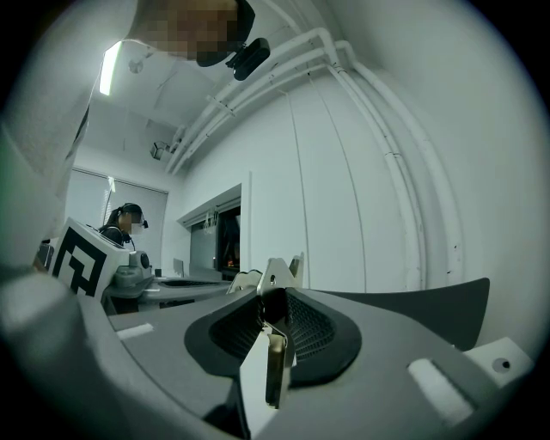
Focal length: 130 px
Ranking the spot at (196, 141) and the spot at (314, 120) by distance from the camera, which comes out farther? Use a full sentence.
For the spot at (196, 141) versus the spot at (314, 120), the deeper object is the spot at (196, 141).
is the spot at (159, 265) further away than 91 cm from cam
yes
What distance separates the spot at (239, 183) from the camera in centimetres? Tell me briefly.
The spot at (239, 183) is at a depth of 123 cm.
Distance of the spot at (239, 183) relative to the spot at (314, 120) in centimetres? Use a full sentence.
As the crow flies, the spot at (314, 120) to the spot at (239, 183) is 87 cm.
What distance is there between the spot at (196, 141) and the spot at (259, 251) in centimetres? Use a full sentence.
The distance of the spot at (196, 141) from the spot at (259, 251) is about 223 cm.
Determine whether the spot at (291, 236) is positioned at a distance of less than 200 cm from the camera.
yes
